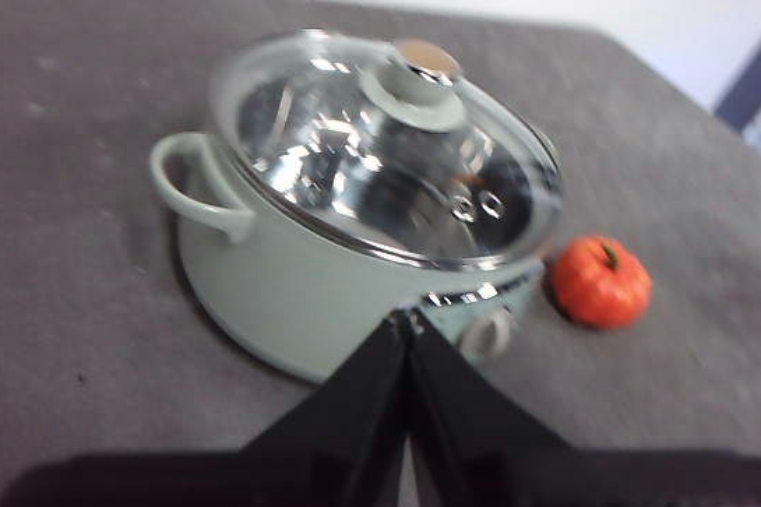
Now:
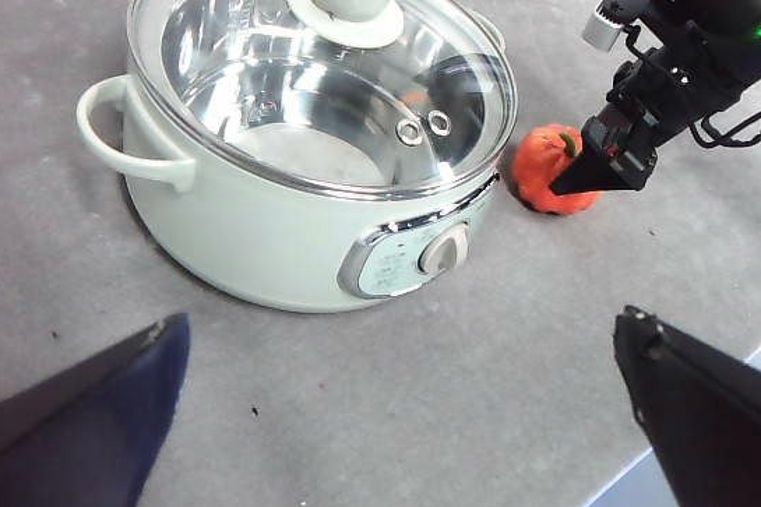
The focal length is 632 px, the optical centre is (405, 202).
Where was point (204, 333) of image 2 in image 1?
[228, 397]
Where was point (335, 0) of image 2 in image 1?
[404, 84]
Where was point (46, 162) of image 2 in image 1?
[104, 217]
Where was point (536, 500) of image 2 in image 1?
out of view
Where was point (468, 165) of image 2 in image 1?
[512, 251]
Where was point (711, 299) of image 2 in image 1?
[760, 438]
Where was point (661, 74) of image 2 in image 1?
moved
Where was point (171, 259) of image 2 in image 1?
[206, 320]
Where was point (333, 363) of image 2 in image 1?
hidden
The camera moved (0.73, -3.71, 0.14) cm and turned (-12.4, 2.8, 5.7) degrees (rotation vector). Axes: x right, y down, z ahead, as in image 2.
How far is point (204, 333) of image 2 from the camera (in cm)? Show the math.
Same point in image 1: (228, 397)
Lens distortion: small
Corrected for the turn = (228, 397) rotated by (12.4, -2.8, -5.7) degrees = (216, 274)
Disparity in y = 274 − 333 = -59 px
Pixels from centre = 274 − 202 = 72 px
Depth = (focal length × move down − pixels from centre × move ahead) ÷ disparity = (632 × (-3.71) − 72 × 0.14) ÷ (-59) = (-2344.72 − 10.08) ÷ (-59) = -2354.8 ÷ (-59) = 39.9 cm
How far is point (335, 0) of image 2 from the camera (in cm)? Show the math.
Same point in image 1: (404, 84)
Lens distortion: small
Corrected for the turn = (404, 84) rotated by (12.4, -2.8, -5.7) degrees = (352, -64)
Disparity in y = -64 − 0 = -64 px
Pixels from centre = -64 − 202 = -266 px
Depth = (focal length × move down − pixels from centre × move ahead) ÷ disparity = (632 × (-3.71) − (-266) × 0.14) ÷ (-64) = (-2344.72 − (-37.24)) ÷ (-64) = -2307.48 ÷ (-64) = 36.1 cm
